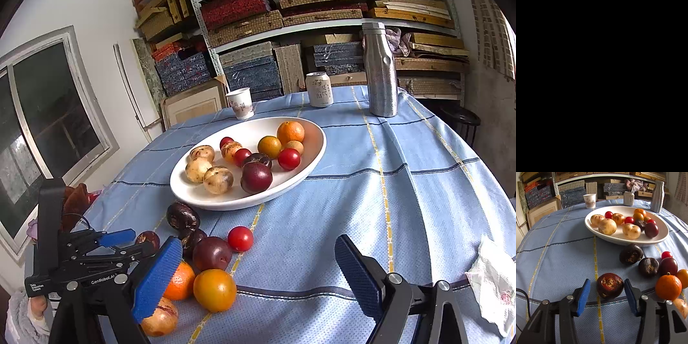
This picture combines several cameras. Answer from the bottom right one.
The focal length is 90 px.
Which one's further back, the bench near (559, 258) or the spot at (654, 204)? the spot at (654, 204)
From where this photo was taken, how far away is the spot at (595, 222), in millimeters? about 220 millimeters
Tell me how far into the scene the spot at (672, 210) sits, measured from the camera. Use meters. about 0.996 meters
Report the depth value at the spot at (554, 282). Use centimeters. about 14.6 centimeters
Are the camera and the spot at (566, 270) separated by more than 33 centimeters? nope
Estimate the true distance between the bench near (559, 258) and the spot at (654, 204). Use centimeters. about 53.0 centimeters
